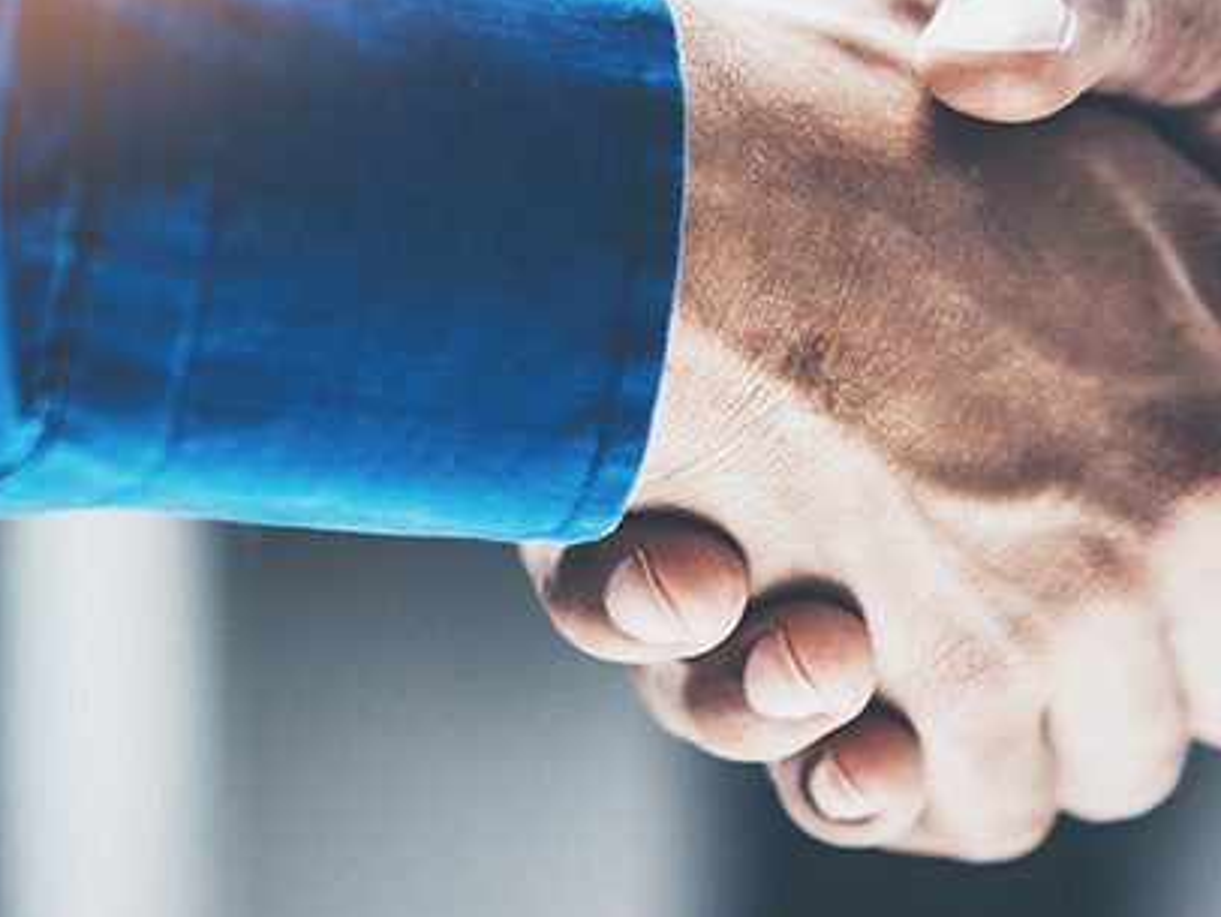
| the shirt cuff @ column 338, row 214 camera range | 62 centimeters |
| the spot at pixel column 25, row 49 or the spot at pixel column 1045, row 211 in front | The spot at pixel column 25, row 49 |
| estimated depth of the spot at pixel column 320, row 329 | 62 centimeters |
